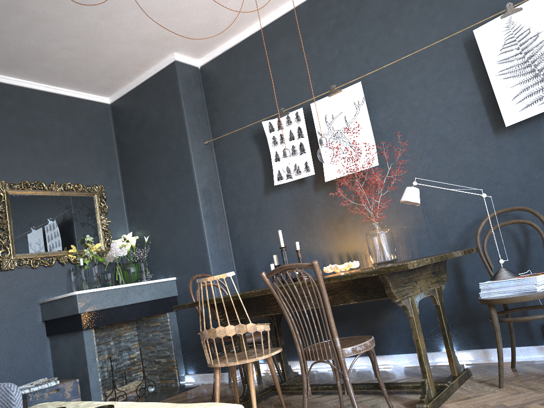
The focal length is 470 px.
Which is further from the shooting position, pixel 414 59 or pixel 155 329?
pixel 155 329

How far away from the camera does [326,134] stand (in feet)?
11.9

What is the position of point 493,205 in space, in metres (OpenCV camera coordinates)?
(1.27, -0.03, 2.70)

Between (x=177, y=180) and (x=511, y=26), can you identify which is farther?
(x=177, y=180)

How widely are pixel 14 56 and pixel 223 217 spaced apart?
2221 millimetres

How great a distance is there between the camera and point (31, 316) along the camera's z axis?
3934 millimetres

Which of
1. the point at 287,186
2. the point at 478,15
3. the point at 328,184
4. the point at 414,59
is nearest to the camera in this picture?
the point at 478,15

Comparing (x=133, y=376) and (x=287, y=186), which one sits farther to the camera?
(x=133, y=376)

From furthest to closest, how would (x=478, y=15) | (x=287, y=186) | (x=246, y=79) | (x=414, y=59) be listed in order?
(x=246, y=79) > (x=287, y=186) > (x=414, y=59) > (x=478, y=15)

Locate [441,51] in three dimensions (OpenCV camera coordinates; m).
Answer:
(1.15, -1.08, 3.19)

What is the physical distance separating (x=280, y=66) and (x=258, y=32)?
0.42 meters

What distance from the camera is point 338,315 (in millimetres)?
3689

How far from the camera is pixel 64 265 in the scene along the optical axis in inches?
168

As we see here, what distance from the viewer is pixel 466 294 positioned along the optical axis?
122 inches

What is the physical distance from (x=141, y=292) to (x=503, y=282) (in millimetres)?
2875

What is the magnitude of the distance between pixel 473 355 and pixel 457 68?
188cm

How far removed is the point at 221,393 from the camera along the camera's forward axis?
358 cm

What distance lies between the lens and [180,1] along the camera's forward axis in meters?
3.65

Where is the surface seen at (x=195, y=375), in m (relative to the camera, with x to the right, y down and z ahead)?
(-0.69, 1.47, 4.22)

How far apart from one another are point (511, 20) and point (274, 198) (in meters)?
2.15

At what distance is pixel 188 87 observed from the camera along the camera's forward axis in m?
4.47

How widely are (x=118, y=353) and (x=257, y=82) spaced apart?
9.23ft

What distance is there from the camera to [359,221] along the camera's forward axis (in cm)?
357
